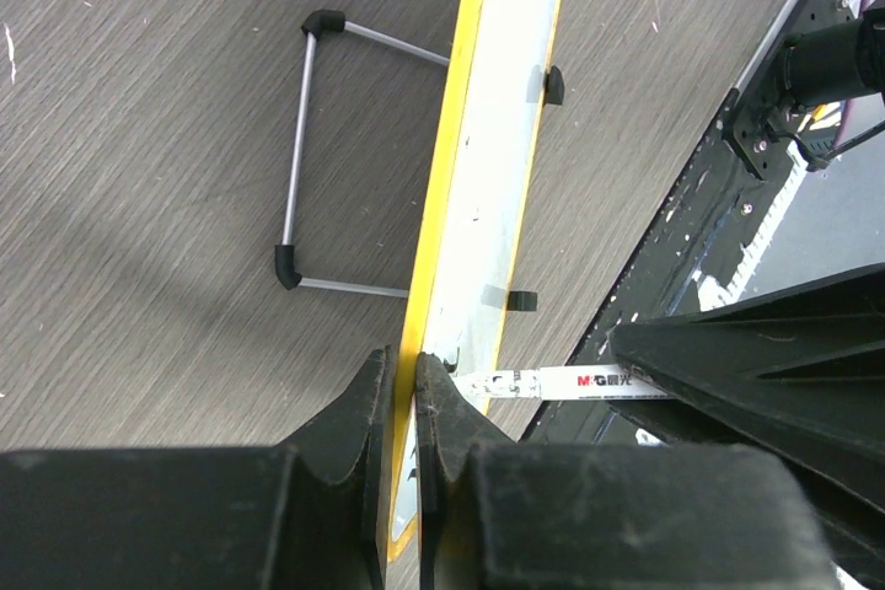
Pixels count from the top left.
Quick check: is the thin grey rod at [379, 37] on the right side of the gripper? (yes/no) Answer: No.
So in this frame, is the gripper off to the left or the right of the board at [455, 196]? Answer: Left.
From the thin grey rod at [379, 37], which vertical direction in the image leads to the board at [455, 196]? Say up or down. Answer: Down.
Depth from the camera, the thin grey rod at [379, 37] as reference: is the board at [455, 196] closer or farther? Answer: Closer.
